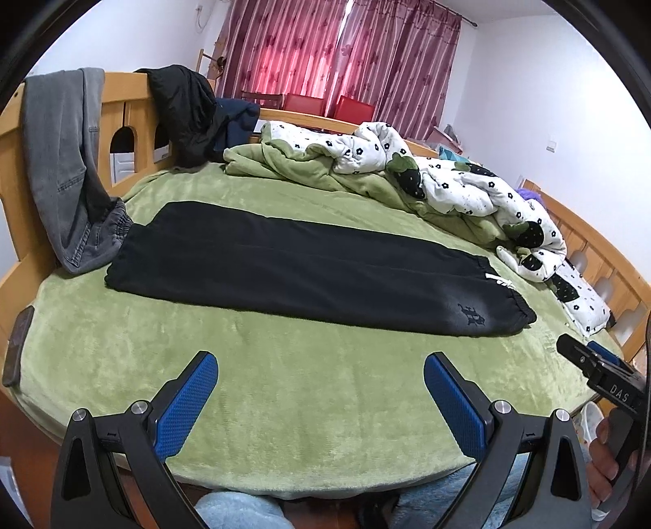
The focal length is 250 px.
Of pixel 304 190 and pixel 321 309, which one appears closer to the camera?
pixel 321 309

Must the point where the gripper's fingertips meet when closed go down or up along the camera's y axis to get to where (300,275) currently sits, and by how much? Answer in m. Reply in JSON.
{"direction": "up", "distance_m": 0.047}

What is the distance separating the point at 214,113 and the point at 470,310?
40.47 inches

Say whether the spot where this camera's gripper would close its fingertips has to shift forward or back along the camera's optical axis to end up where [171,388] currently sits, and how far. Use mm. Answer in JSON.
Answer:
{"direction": "back", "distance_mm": 53}

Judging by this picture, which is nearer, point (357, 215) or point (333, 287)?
point (333, 287)

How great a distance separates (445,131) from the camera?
1.952m

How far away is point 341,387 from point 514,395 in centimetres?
33.0

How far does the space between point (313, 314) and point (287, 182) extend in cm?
64.5

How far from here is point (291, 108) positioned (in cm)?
187.7

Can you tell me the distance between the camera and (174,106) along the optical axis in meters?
0.555

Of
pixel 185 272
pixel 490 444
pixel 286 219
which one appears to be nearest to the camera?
pixel 490 444

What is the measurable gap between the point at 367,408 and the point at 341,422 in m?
0.039

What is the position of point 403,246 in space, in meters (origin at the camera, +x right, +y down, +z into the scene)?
(0.211, -0.093, 0.615)

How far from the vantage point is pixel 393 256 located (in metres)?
0.565

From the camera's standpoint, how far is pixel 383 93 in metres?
1.911

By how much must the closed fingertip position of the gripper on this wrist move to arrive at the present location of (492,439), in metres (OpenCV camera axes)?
(0.054, 0.015, -0.077)

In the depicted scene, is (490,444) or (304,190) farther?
(304,190)

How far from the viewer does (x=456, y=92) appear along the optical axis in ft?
6.114

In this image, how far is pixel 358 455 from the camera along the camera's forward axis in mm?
225

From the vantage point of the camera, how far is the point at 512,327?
0.440 metres

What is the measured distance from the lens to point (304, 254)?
46.3cm

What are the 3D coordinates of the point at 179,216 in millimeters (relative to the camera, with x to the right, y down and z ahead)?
(-323, -151, 493)

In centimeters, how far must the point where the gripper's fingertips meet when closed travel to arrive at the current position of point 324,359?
19.8

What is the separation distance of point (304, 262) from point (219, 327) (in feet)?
0.632

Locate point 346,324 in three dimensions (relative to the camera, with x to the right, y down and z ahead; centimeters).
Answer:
(3.9, 6.4, 37.7)

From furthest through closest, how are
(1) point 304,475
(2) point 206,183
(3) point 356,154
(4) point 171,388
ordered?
(3) point 356,154, (2) point 206,183, (1) point 304,475, (4) point 171,388

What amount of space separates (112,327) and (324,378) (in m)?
0.301
